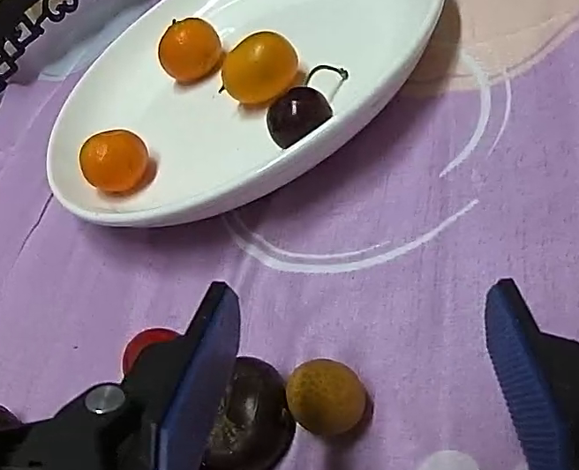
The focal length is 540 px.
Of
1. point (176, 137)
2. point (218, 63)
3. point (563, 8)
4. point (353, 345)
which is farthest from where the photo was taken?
point (218, 63)

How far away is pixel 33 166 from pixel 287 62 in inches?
9.61

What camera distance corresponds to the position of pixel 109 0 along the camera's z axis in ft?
1.636

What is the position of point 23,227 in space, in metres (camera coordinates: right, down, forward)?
(-0.184, 0.000, 0.343)

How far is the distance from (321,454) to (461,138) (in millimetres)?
136

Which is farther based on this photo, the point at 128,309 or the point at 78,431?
the point at 128,309

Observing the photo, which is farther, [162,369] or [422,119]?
[422,119]

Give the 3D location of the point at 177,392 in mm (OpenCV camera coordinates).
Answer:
(-19, 27, 87)

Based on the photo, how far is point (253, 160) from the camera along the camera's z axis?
0.851 feet

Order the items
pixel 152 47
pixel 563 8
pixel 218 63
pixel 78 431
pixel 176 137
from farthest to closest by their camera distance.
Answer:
pixel 152 47 → pixel 218 63 → pixel 176 137 → pixel 563 8 → pixel 78 431

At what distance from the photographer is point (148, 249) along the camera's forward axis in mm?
267

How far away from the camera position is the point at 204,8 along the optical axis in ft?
1.241

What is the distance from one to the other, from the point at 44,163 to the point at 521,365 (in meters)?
0.386

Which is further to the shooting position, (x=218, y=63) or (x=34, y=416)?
(x=218, y=63)

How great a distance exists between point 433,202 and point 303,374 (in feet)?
0.279

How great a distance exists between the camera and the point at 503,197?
0.188m

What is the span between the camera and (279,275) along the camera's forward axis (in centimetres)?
21.9

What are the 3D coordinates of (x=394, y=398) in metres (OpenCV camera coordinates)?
(0.032, 0.053, 0.167)

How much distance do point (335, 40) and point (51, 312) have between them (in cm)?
22.0

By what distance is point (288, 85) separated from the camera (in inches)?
10.64

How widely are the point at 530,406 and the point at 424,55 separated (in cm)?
21.0

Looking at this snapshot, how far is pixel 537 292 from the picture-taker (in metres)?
0.161

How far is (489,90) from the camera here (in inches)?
8.72
